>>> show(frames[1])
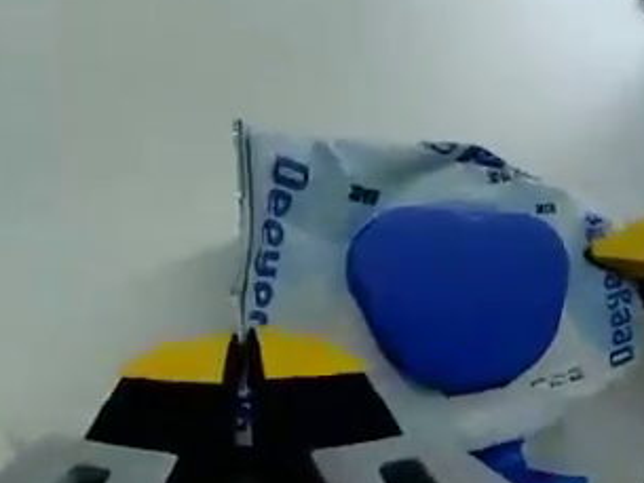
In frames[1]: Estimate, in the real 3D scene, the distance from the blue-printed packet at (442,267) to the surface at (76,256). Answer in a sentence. The vector from the blue-printed packet at (442,267) to the surface at (76,256) has a length of 13.9 centimetres.
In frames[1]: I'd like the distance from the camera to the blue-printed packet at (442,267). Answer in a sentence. The blue-printed packet at (442,267) has a depth from the camera of 16.5 centimetres.
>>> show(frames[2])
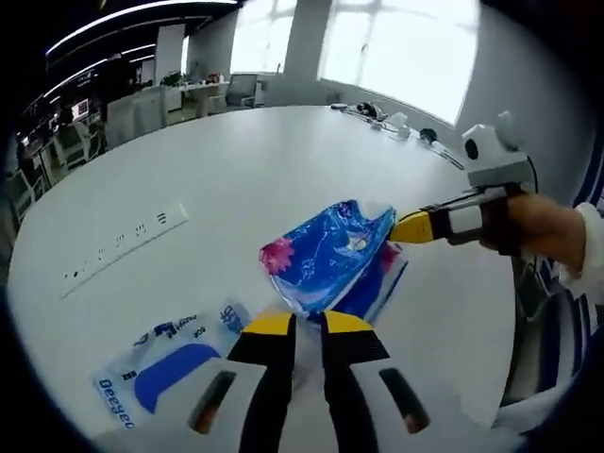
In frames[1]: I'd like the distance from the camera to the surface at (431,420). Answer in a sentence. In camera coordinates, the surface at (431,420) has a depth of 16.0 centimetres.
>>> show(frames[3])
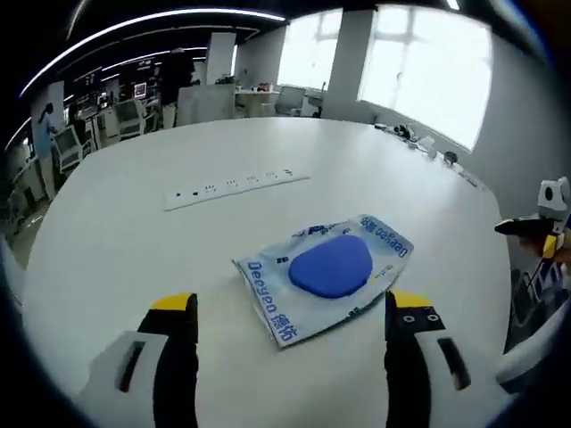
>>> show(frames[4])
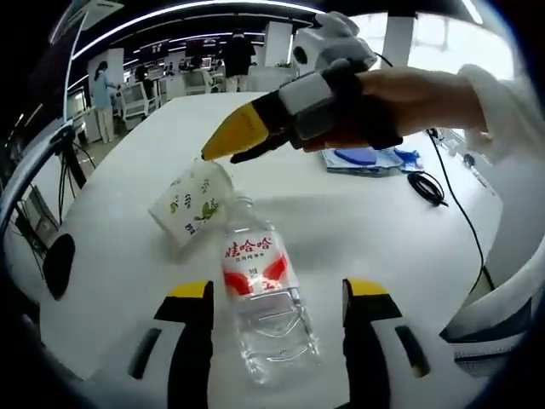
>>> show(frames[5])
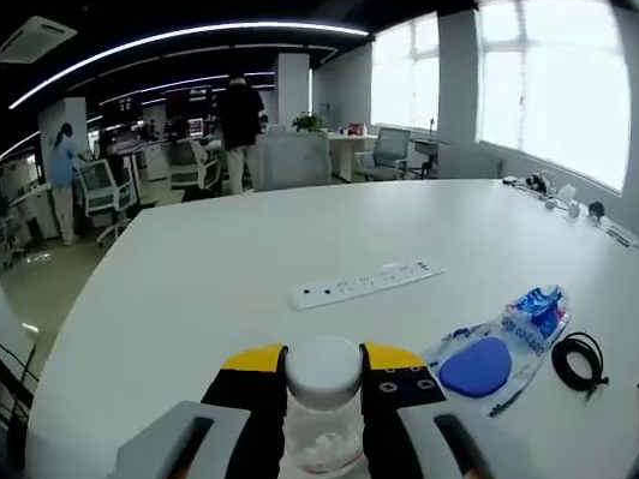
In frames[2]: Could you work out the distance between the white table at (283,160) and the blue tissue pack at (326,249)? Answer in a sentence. The estimated distance from the blue tissue pack at (326,249) to the white table at (283,160) is 31.9 centimetres.
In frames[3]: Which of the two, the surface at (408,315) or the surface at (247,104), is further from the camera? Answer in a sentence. Ranking the surface at (408,315) and the surface at (247,104) by depth, the farther comes out as the surface at (247,104).
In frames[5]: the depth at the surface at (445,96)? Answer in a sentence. Along the camera's viewing axis, the surface at (445,96) is 242.3 centimetres out.
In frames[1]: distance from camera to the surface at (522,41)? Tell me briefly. The depth of the surface at (522,41) is 38.2 centimetres.
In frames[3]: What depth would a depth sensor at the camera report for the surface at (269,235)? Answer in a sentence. The surface at (269,235) lies at roughly 25.3 centimetres from the camera.
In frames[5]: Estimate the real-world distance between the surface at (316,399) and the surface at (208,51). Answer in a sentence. The straight-line distance between the surface at (316,399) and the surface at (208,51) is 583.4 centimetres.
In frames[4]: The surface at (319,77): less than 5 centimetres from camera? No
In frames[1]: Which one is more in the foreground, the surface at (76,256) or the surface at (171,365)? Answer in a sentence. For the surface at (76,256) versus the surface at (171,365), closer to the camera is the surface at (171,365).
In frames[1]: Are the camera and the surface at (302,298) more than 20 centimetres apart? No
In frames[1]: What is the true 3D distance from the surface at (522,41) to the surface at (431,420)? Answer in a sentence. Taking depth into account, the surface at (522,41) and the surface at (431,420) are 37.6 centimetres apart.
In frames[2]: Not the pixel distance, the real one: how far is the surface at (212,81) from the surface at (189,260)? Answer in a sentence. The distance of the surface at (212,81) from the surface at (189,260) is about 351.4 centimetres.
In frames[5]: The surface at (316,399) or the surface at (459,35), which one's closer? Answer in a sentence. Checking the surface at (459,35) against the surface at (316,399), the one with less depth is the surface at (316,399).
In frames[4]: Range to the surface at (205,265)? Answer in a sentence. The estimated depth of the surface at (205,265) from the camera is 16.2 centimetres.
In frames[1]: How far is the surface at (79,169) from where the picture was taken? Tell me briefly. The scene depth at the surface at (79,169) is 16.7 centimetres.
